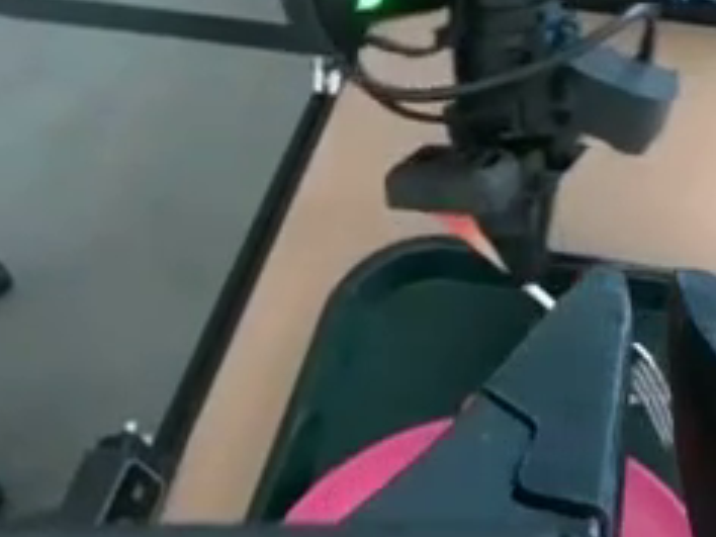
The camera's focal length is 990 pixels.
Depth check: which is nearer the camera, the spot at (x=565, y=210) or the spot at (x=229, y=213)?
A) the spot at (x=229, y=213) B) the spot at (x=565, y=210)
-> B) the spot at (x=565, y=210)
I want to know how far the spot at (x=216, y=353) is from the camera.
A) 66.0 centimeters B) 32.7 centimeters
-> A) 66.0 centimeters
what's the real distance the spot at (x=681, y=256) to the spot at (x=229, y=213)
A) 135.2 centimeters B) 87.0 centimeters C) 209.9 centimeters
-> A) 135.2 centimeters
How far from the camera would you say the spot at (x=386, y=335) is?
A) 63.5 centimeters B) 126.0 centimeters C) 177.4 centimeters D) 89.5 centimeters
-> A) 63.5 centimeters
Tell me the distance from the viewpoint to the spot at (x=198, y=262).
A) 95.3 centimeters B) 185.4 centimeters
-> B) 185.4 centimeters
